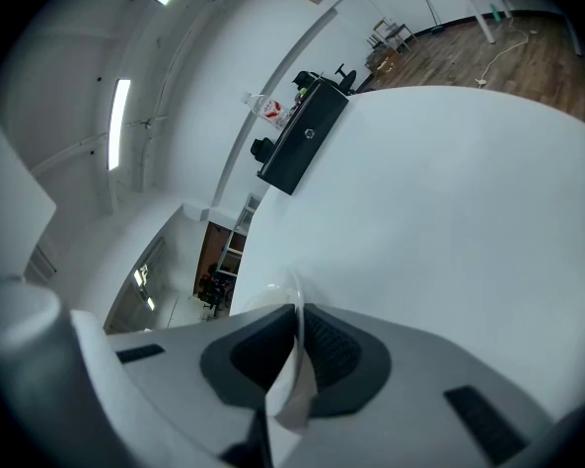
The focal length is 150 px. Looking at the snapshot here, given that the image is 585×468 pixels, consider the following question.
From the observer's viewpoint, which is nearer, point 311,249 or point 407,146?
point 407,146

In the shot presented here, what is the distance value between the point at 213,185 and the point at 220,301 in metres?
4.11

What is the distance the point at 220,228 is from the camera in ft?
12.17

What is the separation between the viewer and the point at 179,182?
274.1 cm

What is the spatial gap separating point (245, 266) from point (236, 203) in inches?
129.36

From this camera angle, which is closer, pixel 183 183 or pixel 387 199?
pixel 387 199

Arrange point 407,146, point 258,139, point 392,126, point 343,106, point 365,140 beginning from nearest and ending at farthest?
point 407,146 → point 392,126 → point 365,140 → point 343,106 → point 258,139

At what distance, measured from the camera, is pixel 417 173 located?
0.08 m

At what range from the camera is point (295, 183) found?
284 mm

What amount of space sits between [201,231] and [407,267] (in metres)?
4.40

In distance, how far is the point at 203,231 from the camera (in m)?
3.69

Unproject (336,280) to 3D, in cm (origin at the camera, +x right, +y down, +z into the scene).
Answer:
(3.4, 3.6, 10.8)

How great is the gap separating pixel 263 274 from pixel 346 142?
0.813 ft

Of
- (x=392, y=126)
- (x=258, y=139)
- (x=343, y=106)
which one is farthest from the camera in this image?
(x=258, y=139)

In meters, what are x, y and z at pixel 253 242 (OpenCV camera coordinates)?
(-0.126, 0.027, 0.469)

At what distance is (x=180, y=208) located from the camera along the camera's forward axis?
113.88 inches

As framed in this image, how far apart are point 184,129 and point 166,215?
1.70 metres

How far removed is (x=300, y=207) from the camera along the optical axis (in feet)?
0.76

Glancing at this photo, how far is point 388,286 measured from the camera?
0.07 m

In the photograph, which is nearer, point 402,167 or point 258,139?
point 402,167

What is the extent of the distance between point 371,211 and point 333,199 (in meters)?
0.06

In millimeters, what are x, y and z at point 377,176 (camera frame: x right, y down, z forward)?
(71, -49, 109)

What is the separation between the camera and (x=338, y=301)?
9.8 centimetres
